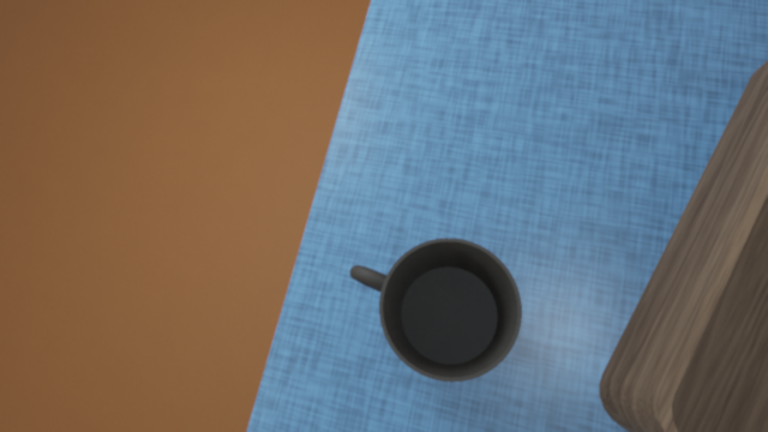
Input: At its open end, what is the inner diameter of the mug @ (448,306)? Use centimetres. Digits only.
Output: 8.0
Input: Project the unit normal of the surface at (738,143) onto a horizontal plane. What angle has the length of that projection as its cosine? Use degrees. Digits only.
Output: 0
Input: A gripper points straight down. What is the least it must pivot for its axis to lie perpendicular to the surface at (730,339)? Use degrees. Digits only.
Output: 0
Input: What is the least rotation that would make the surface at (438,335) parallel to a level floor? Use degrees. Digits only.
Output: 0
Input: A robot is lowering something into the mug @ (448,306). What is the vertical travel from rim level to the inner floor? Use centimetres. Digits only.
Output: 8.1
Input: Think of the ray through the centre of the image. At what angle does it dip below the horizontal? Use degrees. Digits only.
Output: 72
